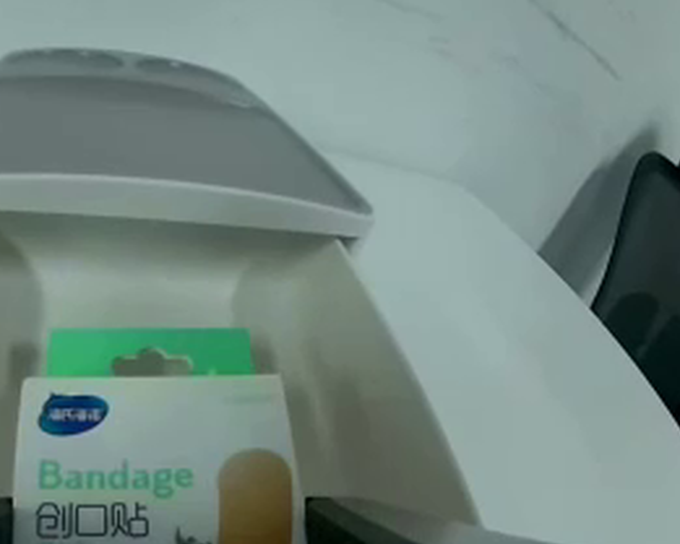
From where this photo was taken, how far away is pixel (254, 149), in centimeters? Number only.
19.1
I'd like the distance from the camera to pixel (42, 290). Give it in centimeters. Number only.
14.7
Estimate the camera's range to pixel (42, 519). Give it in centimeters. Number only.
5.7
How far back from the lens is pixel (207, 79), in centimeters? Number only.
29.0
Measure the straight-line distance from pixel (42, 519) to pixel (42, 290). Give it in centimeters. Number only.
12.9
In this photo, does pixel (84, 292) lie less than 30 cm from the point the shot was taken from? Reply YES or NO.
YES
